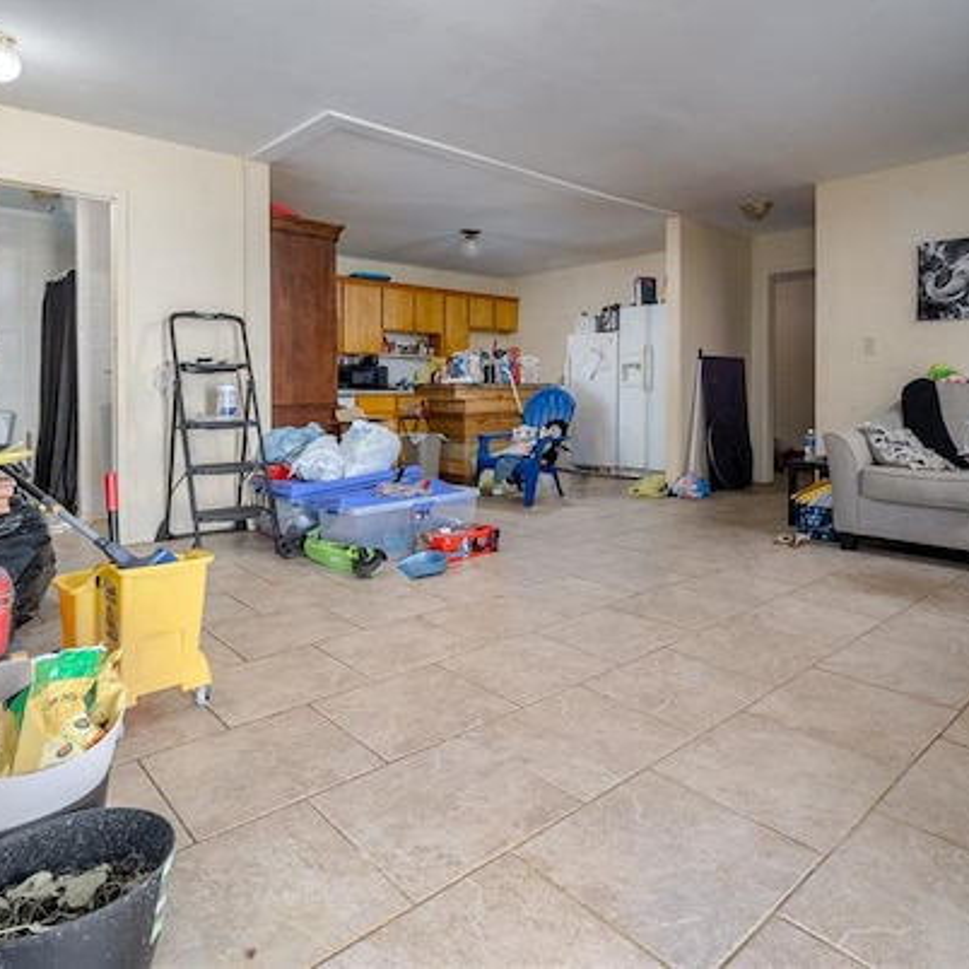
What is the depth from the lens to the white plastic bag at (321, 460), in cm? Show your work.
Opposite edges: (289, 464), (345, 464)
True size parallel to the image plane: about 31.0 cm
Size in pixels = 345 - 289 = 56 px
Focal length: about 690 px
Depth = focal length * true size / size in pixels = 690 * 31.0 / 56 = 382.0 cm
